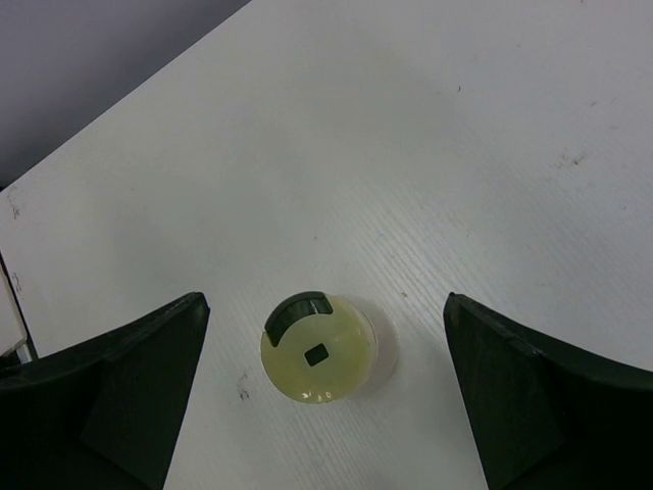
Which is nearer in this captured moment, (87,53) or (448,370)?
(448,370)

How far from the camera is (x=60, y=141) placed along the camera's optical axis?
41.5 centimetres

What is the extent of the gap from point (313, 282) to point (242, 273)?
5.5 cm

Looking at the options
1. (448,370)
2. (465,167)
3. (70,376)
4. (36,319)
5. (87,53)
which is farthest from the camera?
(87,53)

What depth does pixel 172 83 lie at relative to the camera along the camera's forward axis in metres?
0.36

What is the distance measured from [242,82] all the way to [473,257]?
0.24 metres

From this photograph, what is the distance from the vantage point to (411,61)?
1.012ft

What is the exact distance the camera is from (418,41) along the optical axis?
1.020ft

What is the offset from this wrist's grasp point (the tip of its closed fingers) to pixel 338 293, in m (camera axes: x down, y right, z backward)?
(0.014, 0.011, -0.129)

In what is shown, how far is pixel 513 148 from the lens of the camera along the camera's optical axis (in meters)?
0.27

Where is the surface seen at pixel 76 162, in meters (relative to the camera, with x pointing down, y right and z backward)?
(-0.073, -0.225, -0.363)

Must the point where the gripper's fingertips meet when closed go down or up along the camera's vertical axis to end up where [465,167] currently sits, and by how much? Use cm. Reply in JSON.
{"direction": "up", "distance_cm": 7.3}

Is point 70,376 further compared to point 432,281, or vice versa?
point 432,281

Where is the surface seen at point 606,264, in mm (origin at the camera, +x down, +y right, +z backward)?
(13, 174, -244)

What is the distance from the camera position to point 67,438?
7.1 cm

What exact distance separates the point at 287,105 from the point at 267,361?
22.3 centimetres

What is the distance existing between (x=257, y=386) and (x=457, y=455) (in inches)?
5.27

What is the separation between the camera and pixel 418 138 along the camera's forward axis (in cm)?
29.2

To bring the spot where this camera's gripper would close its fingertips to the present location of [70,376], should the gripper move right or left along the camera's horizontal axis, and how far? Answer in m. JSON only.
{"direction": "left", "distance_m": 0.046}

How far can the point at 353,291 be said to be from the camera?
27.6 centimetres

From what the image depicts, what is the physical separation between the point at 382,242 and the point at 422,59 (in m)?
0.15

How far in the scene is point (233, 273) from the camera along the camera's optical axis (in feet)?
0.98

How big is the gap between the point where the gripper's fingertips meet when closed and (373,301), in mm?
129

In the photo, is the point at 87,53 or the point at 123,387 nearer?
the point at 123,387

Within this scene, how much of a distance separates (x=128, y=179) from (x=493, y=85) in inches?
11.89

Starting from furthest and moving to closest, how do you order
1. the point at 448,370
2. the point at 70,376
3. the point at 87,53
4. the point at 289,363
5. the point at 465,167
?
the point at 87,53
the point at 465,167
the point at 448,370
the point at 289,363
the point at 70,376

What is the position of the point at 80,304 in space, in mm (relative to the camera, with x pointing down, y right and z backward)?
(50, -198, -324)
